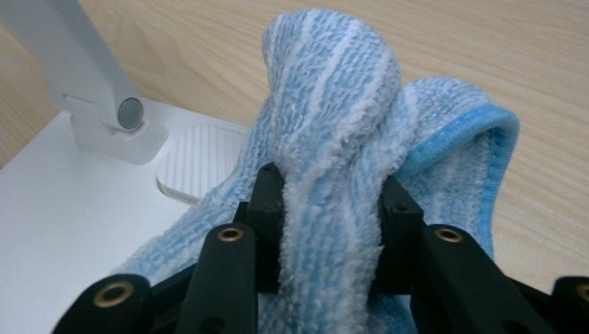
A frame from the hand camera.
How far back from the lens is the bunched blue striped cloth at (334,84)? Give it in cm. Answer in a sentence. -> I'd say 7.9 centimeters.
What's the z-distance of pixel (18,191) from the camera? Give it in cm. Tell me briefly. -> 15.4 centimeters or so.
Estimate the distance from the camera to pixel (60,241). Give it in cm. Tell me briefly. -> Close to 13.8 centimeters.
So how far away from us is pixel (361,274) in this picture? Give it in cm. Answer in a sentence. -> Pixel (361,274) sits about 6.8 centimeters away.
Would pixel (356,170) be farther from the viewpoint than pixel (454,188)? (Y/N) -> N
